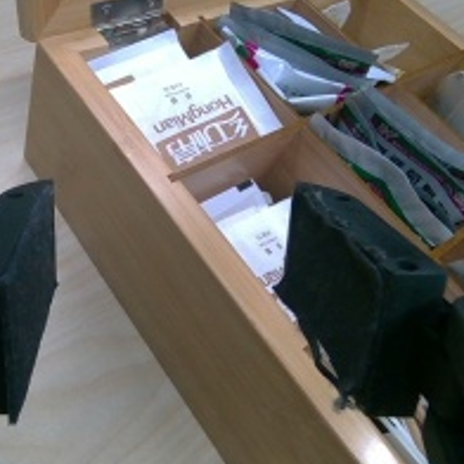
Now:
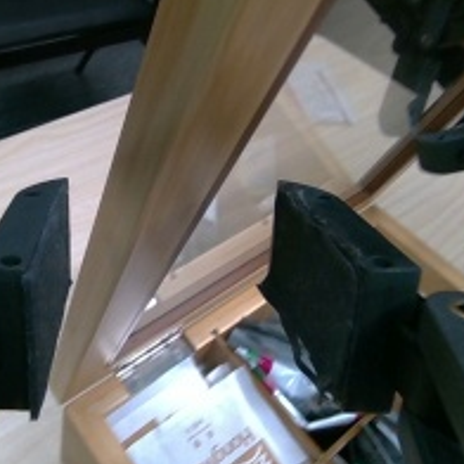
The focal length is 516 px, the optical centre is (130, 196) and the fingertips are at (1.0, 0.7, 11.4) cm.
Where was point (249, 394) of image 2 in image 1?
[232, 67]
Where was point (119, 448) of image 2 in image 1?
[99, 85]
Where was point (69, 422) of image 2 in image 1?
[43, 58]
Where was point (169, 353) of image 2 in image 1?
[151, 26]
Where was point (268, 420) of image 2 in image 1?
[249, 92]
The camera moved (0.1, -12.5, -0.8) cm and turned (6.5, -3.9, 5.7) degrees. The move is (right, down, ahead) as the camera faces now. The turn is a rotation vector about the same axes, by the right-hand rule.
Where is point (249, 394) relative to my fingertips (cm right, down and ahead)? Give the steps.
Match in image 1: (232, 67)
Lens distortion: small
Without the rotation = (232, 67) rotated by (-6.5, 3.9, -5.7) degrees = (256, 115)
Shift in y = 115 - 394 = -279 px
Pixels from centre = 115 - 196 = -81 px
Depth = (focal length × move down - pixels from centre × move ahead) / shift = (516 × (-12.5) - (-81) × (-0.8)) / (-279) = (-6450 - 64.8) / (-279) = -6514.8 / (-279) = 23.4 cm
Right of the camera = (x - centre x) × depth / focal length = (249 - 130) × 23.4 / 516 = 5.4 cm
Down from the camera = (y - centre y) × depth / focal length = (394 - 196) × 23.4 / 516 = 9.0 cm
Offset = (right, down, depth) - fingertips = (5.4, 9.0, 23.4) - (1.0, 0.7, 11.4) = (4.4, 8.3, 12.0) cm
Between the fingers? no
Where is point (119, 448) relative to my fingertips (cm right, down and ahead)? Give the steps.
Match in image 1: (99, 85)
Lens distortion: small
Without the rotation = (99, 85) rotated by (-6.5, 3.9, -5.7) degrees = (127, 147)
Shift in y = 147 - 448 = -301 px
Pixels from centre = 147 - 196 = -49 px
Depth = (focal length × move down - pixels from centre × move ahead) / shift = (516 × (-12.5) - (-49) × (-0.8)) / (-301) = (-6450 - 39.2) / (-301) = -6489.2 / (-301) = 21.6 cm
Right of the camera = (x - centre x) × depth / focal length = (119 - 130) × 21.6 / 516 = -0.5 cm
Down from the camera = (y - centre y) × depth / focal length = (448 - 196) × 21.6 / 516 = 10.5 cm
Offset = (right, down, depth) - fingertips = (-0.5, 10.5, 21.6) - (1.0, 0.7, 11.4) = (-1.5, 9.8, 10.2) cm
Between the fingers? no
